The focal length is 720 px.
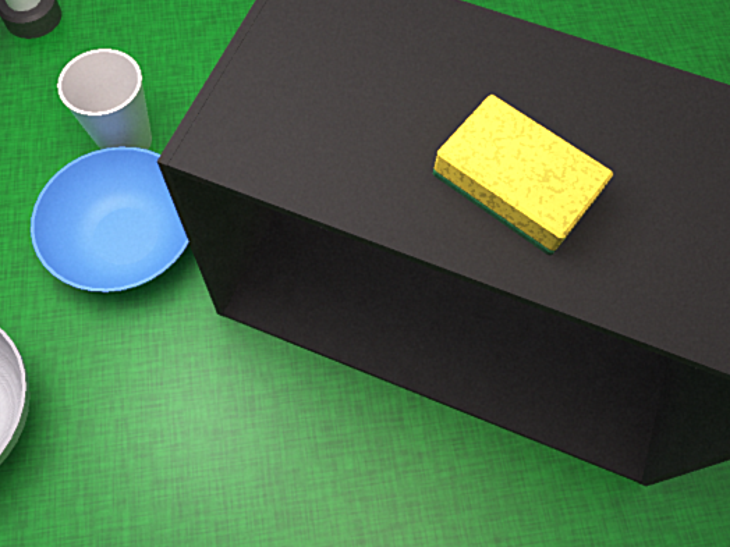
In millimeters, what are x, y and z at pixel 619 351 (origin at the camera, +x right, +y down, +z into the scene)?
(253, 78, 729)

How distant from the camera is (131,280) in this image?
72.2 centimetres

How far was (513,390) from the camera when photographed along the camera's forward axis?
0.708 m

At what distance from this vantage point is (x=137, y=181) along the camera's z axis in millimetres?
768

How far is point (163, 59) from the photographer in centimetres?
85.7

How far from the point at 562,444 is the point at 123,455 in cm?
41.3

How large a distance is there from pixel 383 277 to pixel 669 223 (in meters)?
0.335

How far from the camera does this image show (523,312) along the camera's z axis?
74.1 centimetres

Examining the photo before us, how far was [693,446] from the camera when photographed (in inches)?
23.52

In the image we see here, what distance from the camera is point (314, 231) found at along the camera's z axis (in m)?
0.765

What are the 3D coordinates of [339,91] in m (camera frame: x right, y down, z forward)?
(-0.018, -0.127, 0.495)

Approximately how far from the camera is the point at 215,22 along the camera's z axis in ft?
2.896

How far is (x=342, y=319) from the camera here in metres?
0.728

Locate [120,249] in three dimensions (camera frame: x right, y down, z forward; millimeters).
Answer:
(-259, -25, 750)
